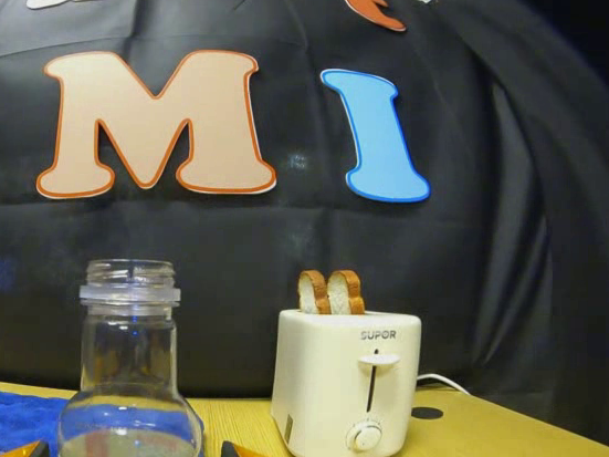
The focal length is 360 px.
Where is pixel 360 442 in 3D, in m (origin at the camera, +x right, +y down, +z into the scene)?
(0.077, 0.216, 0.282)

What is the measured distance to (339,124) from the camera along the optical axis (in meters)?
0.626

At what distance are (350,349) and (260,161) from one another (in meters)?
0.368

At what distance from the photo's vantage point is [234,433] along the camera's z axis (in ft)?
1.204

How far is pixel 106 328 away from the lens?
0.339 feet

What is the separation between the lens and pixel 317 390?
30.7cm

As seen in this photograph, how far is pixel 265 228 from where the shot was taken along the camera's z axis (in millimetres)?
546

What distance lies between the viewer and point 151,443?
0.096 meters

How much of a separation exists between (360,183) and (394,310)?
241mm

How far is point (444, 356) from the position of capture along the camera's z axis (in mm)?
602

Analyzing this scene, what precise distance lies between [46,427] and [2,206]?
1.415 ft

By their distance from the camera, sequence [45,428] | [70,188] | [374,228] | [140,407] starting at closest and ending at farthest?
[140,407]
[45,428]
[70,188]
[374,228]

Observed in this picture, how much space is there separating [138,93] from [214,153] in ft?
0.607

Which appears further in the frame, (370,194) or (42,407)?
(370,194)

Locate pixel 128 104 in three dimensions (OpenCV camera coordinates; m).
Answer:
(-0.267, -0.253, 0.516)

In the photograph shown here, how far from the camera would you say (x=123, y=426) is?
94 millimetres

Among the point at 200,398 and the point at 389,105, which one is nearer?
the point at 200,398

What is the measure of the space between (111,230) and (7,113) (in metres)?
0.346

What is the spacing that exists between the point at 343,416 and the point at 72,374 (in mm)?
442

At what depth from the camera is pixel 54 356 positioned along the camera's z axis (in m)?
0.418

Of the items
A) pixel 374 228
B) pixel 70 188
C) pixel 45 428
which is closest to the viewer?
pixel 45 428

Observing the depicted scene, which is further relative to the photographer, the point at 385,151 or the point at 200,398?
the point at 385,151

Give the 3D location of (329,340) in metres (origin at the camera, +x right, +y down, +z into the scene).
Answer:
(0.029, 0.114, 0.317)
